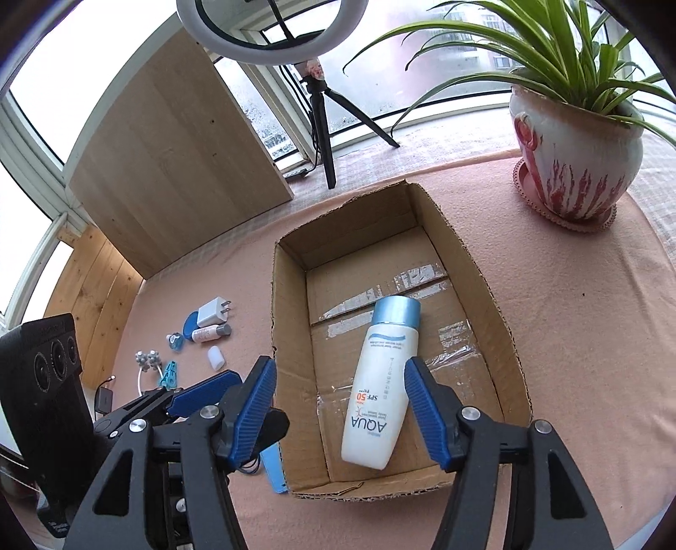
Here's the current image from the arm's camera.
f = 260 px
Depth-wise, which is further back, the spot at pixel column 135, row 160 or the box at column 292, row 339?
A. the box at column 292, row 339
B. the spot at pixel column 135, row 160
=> B
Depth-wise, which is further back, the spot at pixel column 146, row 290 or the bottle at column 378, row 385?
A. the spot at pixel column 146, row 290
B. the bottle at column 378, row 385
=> A
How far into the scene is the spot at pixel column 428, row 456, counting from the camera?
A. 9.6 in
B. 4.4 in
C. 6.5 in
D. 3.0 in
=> C
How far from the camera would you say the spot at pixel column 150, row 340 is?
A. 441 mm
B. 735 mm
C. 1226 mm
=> A
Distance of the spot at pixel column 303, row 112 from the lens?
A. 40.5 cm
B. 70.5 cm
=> A
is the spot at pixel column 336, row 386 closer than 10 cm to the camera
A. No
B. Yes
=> A
